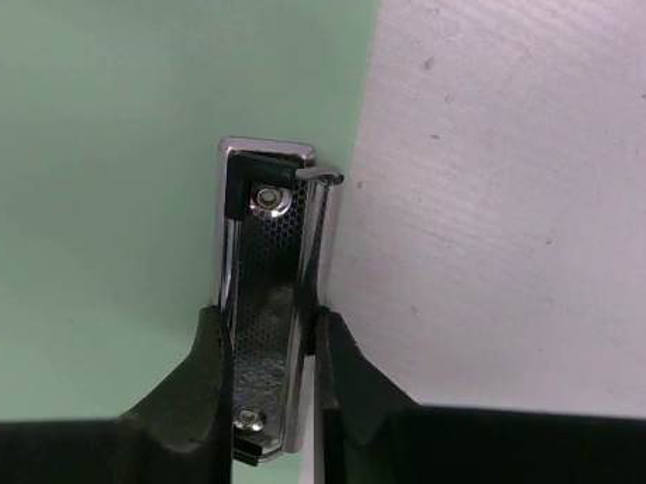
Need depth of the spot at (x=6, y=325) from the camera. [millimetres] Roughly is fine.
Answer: 147 millimeters
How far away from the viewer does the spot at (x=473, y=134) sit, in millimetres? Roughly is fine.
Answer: 127 millimeters
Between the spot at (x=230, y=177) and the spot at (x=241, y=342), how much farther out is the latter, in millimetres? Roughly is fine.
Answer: 21 millimeters
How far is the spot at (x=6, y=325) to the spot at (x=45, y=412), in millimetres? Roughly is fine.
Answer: 33 millimeters
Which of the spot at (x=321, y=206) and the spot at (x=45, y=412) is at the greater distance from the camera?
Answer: the spot at (x=45, y=412)
